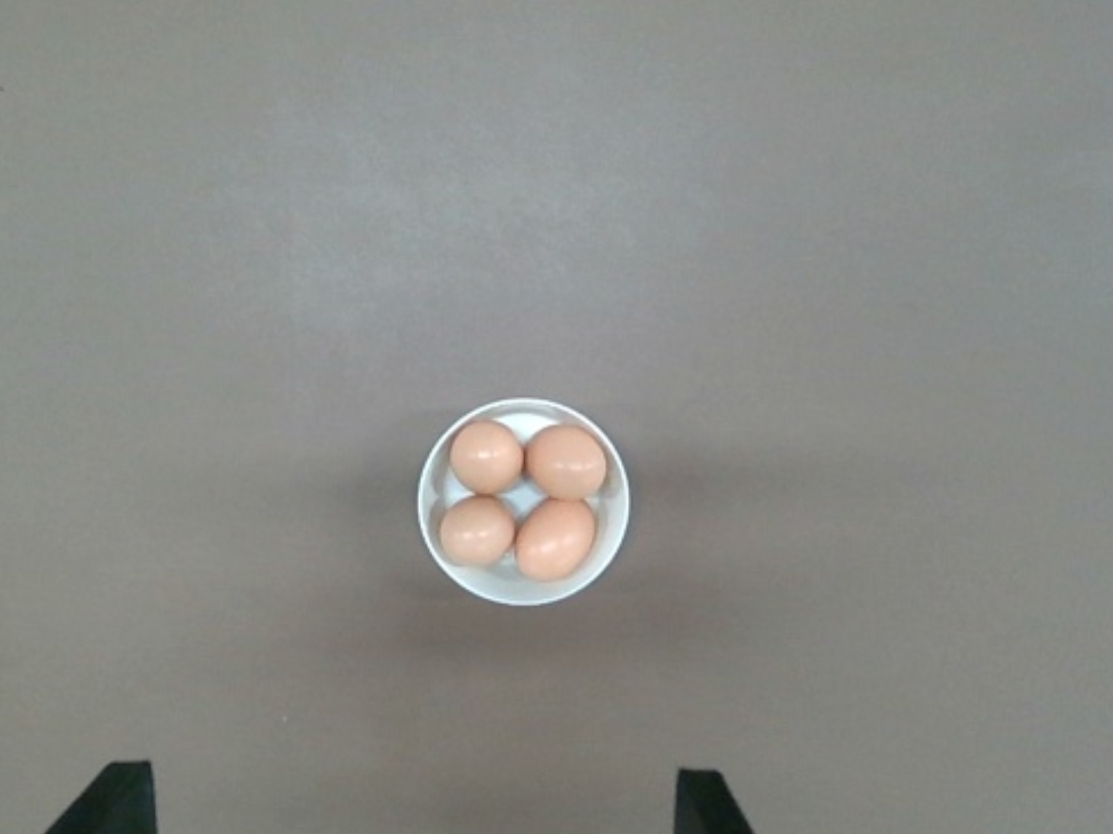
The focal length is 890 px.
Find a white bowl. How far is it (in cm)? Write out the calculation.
Pixel: (524, 414)
Edges: (419, 501), (629, 501)
Span in pixels = 629 - 419 = 210 px
Real span ≈ 12.1 cm
Depth = focal length · real span / span in pixels = 890 · 12.1 / 210 = 51.3 cm
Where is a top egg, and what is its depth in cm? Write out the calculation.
Pixel: (487, 455)
Edges: (451, 456), (522, 456)
Span in pixels = 522 - 451 = 71 px
Real span ≈ 4.0 cm
Depth = focal length · real span / span in pixels = 890 · 4.0 / 71 = 50.1 cm
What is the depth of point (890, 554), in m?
0.55
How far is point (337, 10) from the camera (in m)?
0.50
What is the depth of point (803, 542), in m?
0.55
